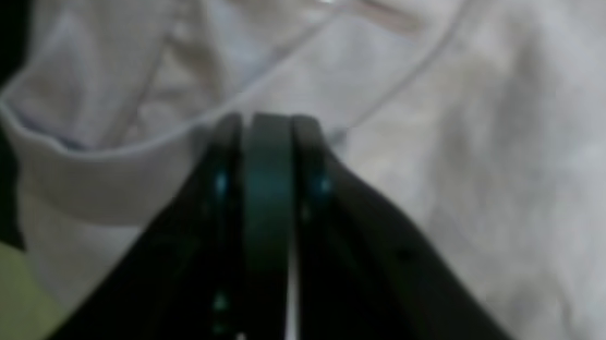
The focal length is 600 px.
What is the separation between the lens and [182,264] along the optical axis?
79 mm

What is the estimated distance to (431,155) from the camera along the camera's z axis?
15.3 centimetres

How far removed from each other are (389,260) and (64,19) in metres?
0.102

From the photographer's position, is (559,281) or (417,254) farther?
(559,281)

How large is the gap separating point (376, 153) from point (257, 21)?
44 millimetres

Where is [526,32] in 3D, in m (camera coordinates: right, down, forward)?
(0.052, -0.032, 0.143)

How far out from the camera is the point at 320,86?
0.487 feet

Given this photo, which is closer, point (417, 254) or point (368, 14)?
point (417, 254)

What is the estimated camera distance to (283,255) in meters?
0.091

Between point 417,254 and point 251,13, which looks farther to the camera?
point 251,13

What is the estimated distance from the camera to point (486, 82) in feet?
0.484

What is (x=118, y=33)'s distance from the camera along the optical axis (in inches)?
5.48

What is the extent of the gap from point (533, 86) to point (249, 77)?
0.067 metres

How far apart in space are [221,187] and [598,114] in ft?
0.311

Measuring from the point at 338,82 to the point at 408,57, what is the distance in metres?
0.018

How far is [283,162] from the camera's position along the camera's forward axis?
9.5 cm

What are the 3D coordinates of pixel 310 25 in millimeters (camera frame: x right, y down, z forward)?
(1, -34, 146)

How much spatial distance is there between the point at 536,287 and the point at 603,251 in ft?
0.058

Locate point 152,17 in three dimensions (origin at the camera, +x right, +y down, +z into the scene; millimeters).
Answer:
(-36, -35, 141)

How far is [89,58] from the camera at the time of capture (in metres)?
0.139

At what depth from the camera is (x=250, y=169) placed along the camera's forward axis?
0.094 metres
